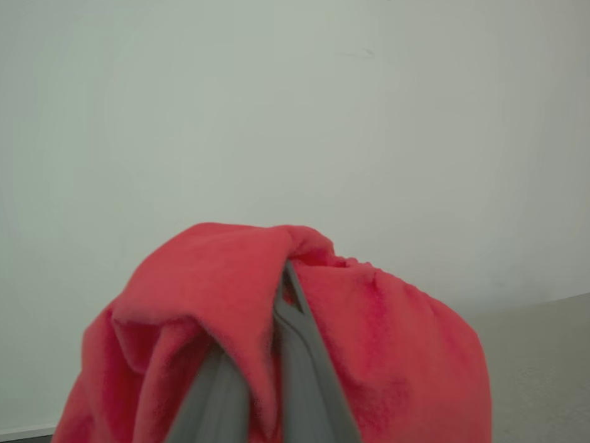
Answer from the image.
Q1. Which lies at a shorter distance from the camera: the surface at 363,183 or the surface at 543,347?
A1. Of the surface at 363,183 and the surface at 543,347, the camera is closer to the surface at 543,347.

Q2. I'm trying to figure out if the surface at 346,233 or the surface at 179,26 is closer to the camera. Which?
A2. Between the surface at 346,233 and the surface at 179,26, the one that comes first in depth is the surface at 179,26.

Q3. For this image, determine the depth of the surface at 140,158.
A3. The distance from the camera to the surface at 140,158 is 56.3 cm.

